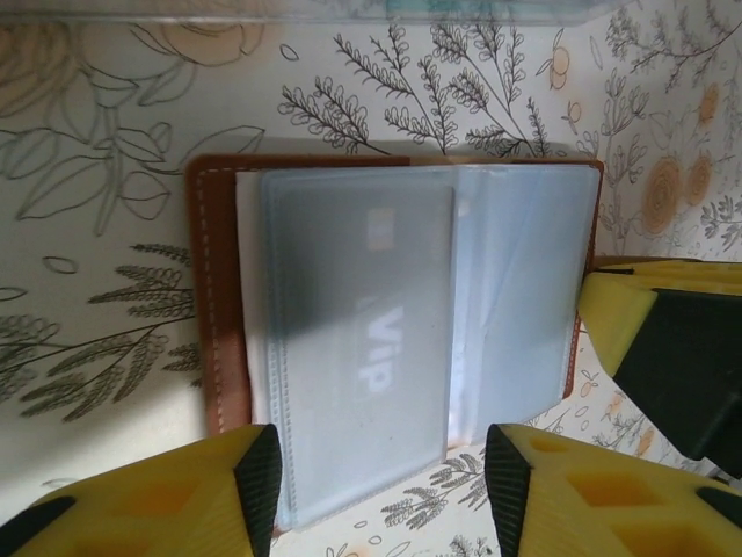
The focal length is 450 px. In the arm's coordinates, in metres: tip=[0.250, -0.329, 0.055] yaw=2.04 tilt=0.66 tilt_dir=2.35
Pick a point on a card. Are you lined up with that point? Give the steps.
Card: pixel (359, 337)
Spot straight below the gripper: (318, 392)
Gap right in the picture: about 0.013 m
Gap up in the picture: about 0.012 m
Picture right, in the arm's axes = (cos(yaw), sin(yaw)) = (cos(2.04), sin(2.04)) = (-0.452, 0.892)
Picture up, in the arm's axes = (-sin(yaw), cos(yaw)) = (-0.892, -0.452)
Move = gap right * picture right + gap up * picture up = 0.013 * (-0.452, 0.892) + 0.012 * (-0.892, -0.452) = (-0.017, 0.006) m
Goal = tip + move = (0.250, -0.329) + (-0.017, 0.006) = (0.233, -0.323) m
Distance to move = sqrt((-0.017)^2 + 0.006^2) = 0.018 m
Lined up (within 0.02 m)? 0.018 < 0.02, so yes
